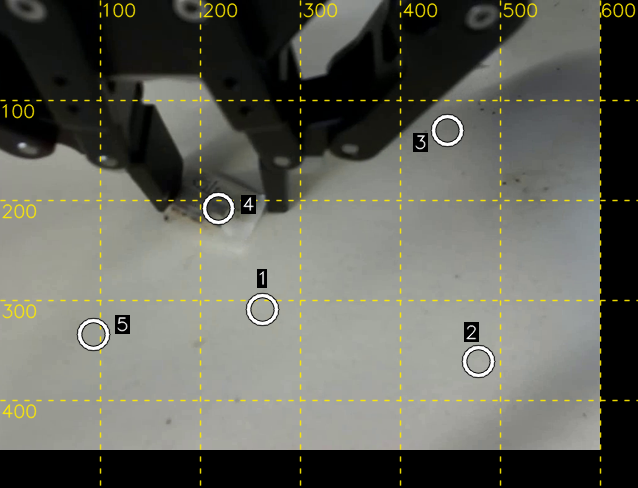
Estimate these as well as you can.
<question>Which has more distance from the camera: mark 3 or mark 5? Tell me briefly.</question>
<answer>Measured from the camera, the farther of mark 5 and mark 3 is mark 3.</answer>
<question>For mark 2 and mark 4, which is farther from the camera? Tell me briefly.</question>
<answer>Of mark 2 and mark 4, the one farther from the camera is mark 4.</answer>
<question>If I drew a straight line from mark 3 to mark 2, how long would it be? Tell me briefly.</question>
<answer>The distance from mark 3 to mark 2 is 9.8 centimeters.</answer>
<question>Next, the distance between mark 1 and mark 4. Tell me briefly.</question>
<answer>The direct distance between mark 1 and mark 4 works out to 4.4 centimeters.</answer>
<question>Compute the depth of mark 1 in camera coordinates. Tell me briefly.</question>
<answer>The estimated depth of mark 1 from the camera is 14.5 centimeters.</answer>
